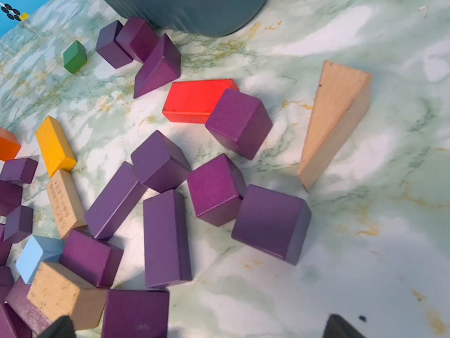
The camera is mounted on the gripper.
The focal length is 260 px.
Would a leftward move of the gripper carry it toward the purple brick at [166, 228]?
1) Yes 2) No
1
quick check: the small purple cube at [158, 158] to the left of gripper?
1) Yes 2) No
1
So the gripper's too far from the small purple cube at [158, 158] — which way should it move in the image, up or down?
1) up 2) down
1
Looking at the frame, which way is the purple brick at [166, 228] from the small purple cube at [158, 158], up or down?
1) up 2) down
2
